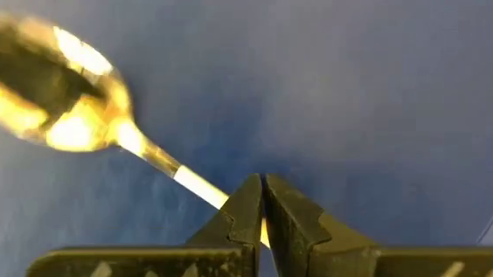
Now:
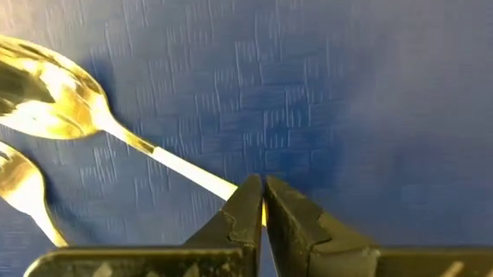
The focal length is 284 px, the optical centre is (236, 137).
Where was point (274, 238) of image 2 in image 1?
on the gripper
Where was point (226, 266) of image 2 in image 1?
on the gripper
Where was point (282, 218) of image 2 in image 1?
on the gripper
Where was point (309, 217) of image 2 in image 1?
on the gripper
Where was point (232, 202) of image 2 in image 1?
on the gripper
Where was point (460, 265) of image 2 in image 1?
on the gripper
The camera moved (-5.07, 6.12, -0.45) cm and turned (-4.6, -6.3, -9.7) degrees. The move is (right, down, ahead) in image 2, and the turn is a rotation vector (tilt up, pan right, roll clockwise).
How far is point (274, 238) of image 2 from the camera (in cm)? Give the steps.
Match in image 1: it moves with the camera, so can't triangulate
Depth by eye ≈ 8.4 cm
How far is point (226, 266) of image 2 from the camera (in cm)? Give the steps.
Match in image 1: it moves with the camera, so can't triangulate
Depth by eye ≈ 3.4 cm
